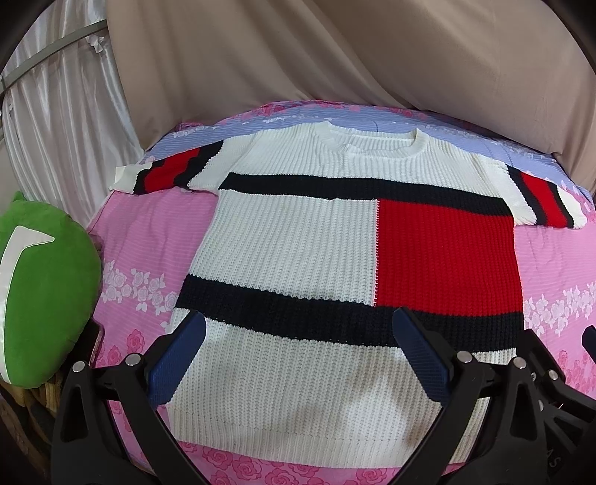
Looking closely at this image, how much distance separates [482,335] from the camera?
176 mm

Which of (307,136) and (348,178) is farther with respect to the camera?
(307,136)

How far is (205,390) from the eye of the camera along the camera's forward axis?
184 mm

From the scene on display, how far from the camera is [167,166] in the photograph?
0.424 metres

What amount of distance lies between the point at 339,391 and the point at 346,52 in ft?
2.036

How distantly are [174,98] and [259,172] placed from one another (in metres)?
0.427

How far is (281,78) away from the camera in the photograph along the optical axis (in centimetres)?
48.7

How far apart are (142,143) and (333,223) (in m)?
0.587

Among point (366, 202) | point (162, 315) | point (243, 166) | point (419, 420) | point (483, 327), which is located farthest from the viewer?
point (243, 166)

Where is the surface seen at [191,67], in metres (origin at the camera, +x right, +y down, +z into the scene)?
(-0.284, -0.467, 0.419)

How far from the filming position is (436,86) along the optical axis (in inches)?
14.52

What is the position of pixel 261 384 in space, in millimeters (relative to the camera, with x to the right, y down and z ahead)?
(-36, 133, 187)

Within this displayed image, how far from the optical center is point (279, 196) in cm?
32.3

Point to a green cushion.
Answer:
(41, 294)

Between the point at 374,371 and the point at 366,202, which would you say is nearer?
the point at 374,371

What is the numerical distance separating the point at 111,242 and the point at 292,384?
1.294 feet

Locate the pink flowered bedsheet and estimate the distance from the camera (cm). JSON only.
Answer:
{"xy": [149, 238], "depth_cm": 31.4}

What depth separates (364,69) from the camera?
1.367 feet

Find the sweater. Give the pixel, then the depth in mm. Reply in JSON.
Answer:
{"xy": [350, 283], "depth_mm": 238}

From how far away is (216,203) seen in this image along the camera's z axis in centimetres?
34.2
